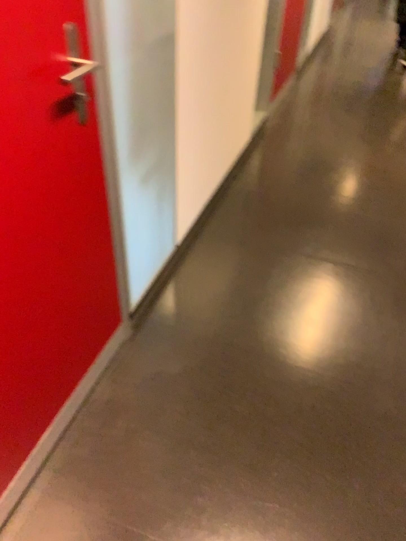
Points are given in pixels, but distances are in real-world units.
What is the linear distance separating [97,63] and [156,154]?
53 centimetres

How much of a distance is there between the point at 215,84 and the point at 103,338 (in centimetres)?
128

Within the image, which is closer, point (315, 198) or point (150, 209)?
point (150, 209)

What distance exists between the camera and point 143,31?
4.37 ft

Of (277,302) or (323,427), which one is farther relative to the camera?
(277,302)

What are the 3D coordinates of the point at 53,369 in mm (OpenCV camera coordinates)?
(-435, 306, 1319)

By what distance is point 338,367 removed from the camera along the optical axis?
5.68ft

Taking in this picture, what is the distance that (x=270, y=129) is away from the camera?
11.1ft

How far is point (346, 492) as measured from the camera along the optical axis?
4.51 ft

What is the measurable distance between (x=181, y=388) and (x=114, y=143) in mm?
880

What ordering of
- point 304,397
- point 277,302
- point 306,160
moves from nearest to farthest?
point 304,397 → point 277,302 → point 306,160

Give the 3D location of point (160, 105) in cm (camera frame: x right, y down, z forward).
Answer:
(-15, -56, 159)

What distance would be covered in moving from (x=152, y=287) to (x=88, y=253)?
2.10ft

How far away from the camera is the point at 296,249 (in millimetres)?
2275

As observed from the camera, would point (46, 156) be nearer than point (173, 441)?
Yes

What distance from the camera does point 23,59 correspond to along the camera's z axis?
891 millimetres

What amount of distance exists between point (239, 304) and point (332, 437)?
0.67 m

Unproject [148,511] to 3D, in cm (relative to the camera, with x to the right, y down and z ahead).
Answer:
(-16, 72, 131)

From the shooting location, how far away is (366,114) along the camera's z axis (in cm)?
372

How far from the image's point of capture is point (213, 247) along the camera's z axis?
227cm

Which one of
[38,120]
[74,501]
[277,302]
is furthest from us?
[277,302]

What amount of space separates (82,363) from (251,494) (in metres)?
0.67

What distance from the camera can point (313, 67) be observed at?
461 centimetres
